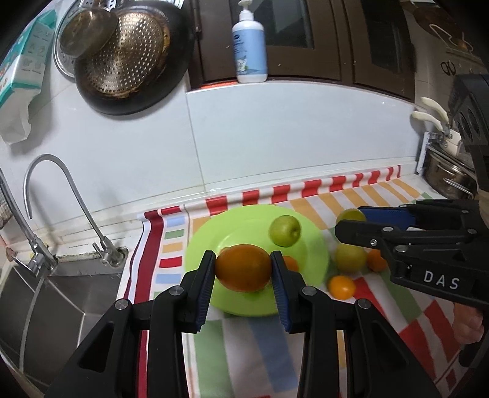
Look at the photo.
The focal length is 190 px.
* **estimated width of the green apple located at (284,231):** 50 mm
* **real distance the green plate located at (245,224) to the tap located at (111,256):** 279 mm
